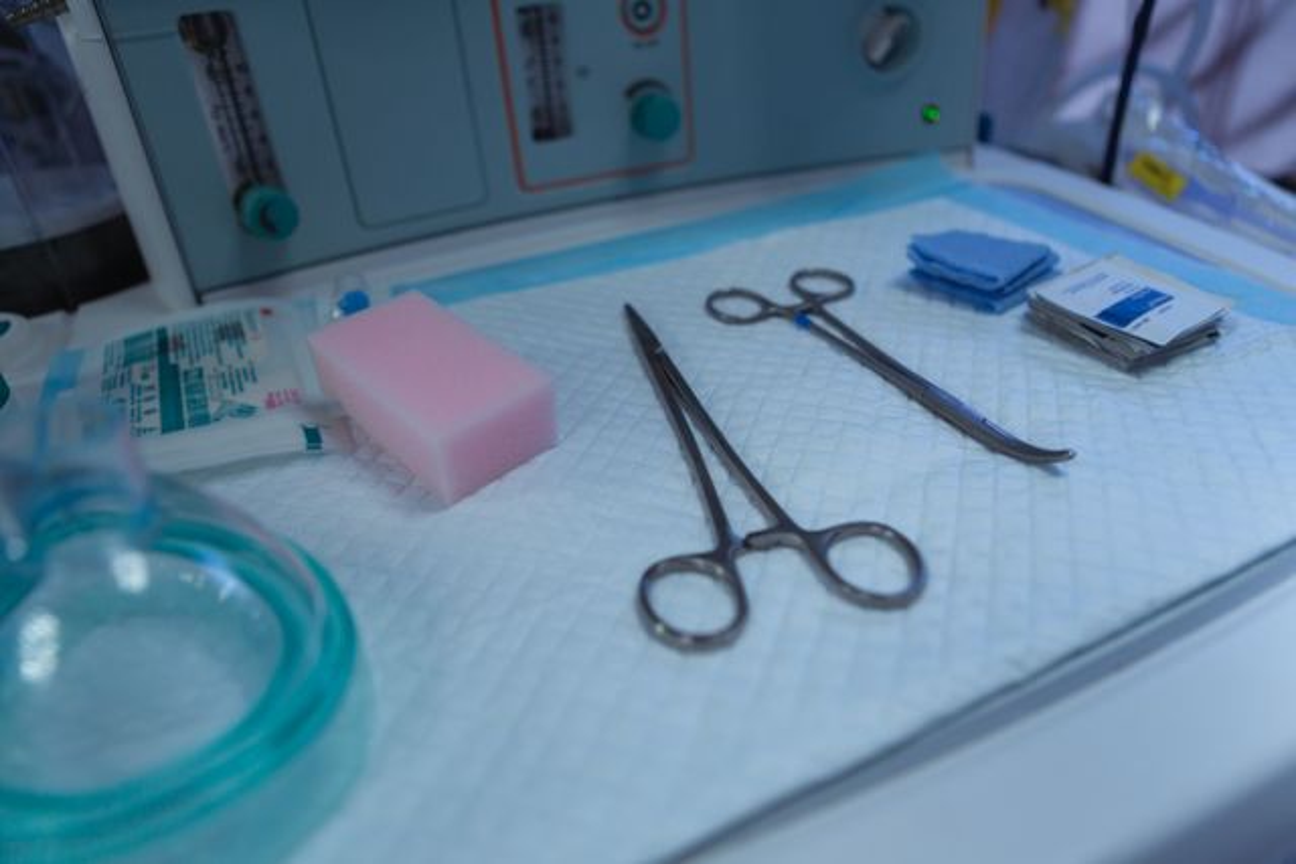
Estimate depth: the blue folded gauze. (in meters) Digits only. Answer: 0.537
Which would be longer on a tape measure, the pink sponge or the blue folded gauze? Answer: pink sponge
Does the pink sponge fit in 0.02 m of space side to side? Yes or no? Answer: no
Please report the distance between the lens and the pink sponge. (in meters) Digits only. Answer: 0.449
